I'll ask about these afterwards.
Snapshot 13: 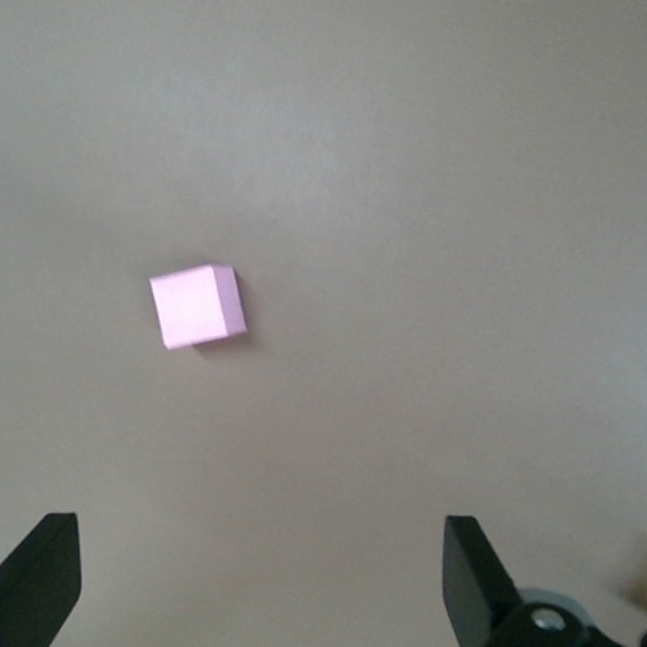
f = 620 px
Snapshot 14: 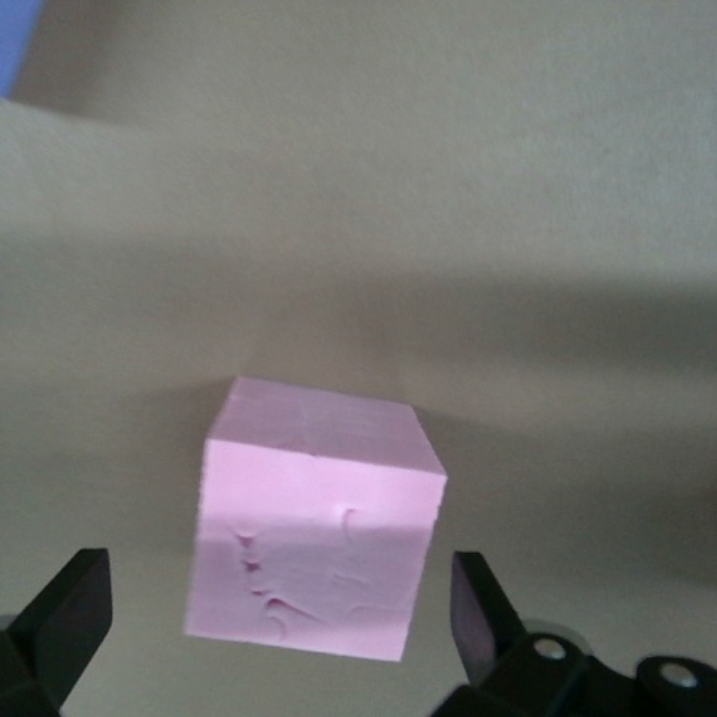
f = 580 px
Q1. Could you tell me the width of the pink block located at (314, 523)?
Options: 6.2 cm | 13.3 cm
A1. 6.2 cm

